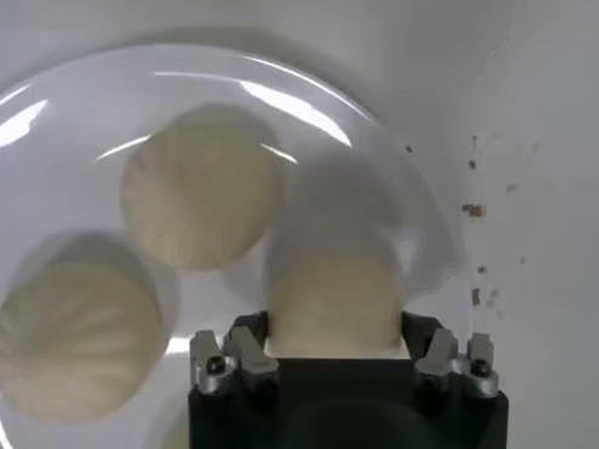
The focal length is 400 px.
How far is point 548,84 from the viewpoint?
0.254 metres

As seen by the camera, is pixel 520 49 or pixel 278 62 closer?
pixel 278 62

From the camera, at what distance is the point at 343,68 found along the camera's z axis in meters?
0.243

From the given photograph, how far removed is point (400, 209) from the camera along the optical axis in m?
0.235

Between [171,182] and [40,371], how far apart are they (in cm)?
11.1

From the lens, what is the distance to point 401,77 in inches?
9.69

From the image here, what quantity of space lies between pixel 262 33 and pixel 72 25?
107 mm

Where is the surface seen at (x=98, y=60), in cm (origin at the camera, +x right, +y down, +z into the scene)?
(-10.6, -8.7, 21.5)

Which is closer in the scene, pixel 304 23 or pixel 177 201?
pixel 177 201

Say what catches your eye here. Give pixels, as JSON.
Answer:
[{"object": "steamed baozi", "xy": [333, 293]}]

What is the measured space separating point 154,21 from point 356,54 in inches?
4.75

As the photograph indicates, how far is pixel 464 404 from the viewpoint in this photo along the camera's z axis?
0.138m

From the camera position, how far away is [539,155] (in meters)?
0.253

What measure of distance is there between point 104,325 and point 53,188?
8.1cm

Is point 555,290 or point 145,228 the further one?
point 555,290

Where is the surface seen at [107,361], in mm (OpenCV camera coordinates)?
(-96, 69, 204)

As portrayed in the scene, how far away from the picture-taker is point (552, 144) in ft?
0.831

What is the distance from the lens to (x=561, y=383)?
0.252 meters
